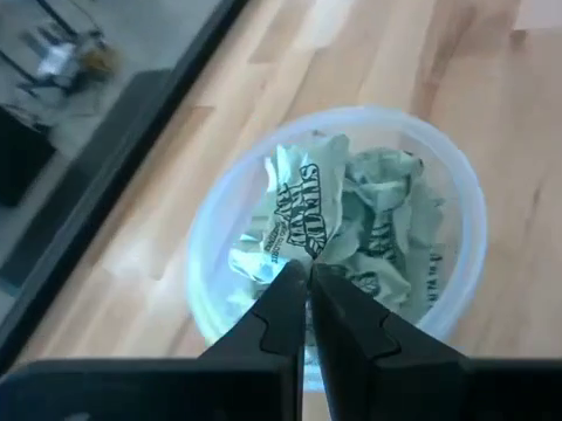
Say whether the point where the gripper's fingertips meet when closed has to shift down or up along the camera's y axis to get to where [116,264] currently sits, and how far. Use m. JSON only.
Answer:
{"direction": "down", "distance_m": 0.022}

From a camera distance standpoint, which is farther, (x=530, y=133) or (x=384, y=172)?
(x=530, y=133)

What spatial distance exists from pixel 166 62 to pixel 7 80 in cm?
158.3

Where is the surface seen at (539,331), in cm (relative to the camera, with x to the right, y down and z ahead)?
(10.8, 5.1, 15.9)

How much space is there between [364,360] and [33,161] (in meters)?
2.639

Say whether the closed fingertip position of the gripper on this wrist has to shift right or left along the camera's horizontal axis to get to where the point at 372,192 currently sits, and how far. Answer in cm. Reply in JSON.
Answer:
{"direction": "right", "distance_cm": 2.2}

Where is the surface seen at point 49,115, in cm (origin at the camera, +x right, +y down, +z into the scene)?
(-161.3, -66.5, 259.8)

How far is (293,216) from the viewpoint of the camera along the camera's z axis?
12.1 cm

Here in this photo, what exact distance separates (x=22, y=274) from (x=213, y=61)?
189.5cm

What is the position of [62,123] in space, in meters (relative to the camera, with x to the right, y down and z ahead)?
(-1.442, -0.576, 2.463)

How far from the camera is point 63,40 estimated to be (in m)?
2.807

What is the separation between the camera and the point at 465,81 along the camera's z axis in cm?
24.3

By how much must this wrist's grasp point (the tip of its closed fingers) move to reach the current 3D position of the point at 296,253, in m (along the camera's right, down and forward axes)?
(-0.003, -0.007, 0.005)

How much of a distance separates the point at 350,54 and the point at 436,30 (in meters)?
0.064

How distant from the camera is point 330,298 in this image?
82 millimetres

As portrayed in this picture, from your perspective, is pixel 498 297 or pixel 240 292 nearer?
pixel 240 292

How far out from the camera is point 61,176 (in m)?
2.122

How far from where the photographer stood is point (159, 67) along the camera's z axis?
2.272 metres

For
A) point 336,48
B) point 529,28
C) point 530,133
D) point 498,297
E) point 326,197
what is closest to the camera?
point 326,197

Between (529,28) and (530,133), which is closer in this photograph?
(530,133)

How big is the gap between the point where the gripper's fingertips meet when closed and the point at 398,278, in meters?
0.030

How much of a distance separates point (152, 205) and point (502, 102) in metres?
0.258

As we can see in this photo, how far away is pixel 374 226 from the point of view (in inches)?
4.86

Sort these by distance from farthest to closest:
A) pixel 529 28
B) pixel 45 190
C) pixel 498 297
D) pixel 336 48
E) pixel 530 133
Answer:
pixel 45 190
pixel 336 48
pixel 529 28
pixel 530 133
pixel 498 297

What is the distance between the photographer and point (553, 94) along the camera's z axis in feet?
0.699

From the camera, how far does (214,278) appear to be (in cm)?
13.9

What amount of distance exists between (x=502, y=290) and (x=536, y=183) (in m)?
0.060
